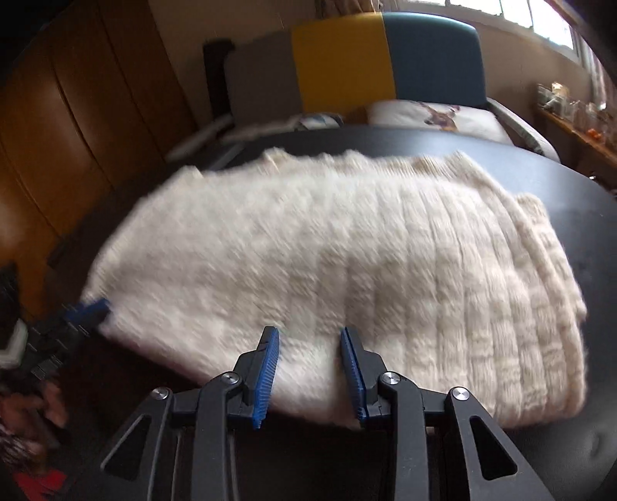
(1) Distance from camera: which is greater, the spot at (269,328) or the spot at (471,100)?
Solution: the spot at (471,100)
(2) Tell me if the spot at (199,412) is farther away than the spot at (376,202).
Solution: no
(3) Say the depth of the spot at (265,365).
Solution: 8.6 cm
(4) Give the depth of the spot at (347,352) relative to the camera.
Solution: 9.6 cm
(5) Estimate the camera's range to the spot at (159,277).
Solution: 16.0 cm
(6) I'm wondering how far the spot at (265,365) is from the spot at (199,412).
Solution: 3.4 cm
